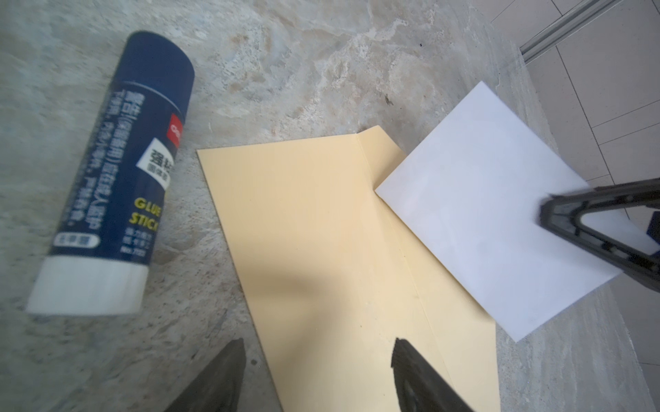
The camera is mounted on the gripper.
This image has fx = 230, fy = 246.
Image up/down needed from the gripper's centerline for the dark blue glue stick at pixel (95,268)	up
the plain tan paper envelope left/right of gripper	right
TCP to the plain tan paper envelope along tool axis	0.04 meters
the dark blue glue stick L/R of the jaws	left
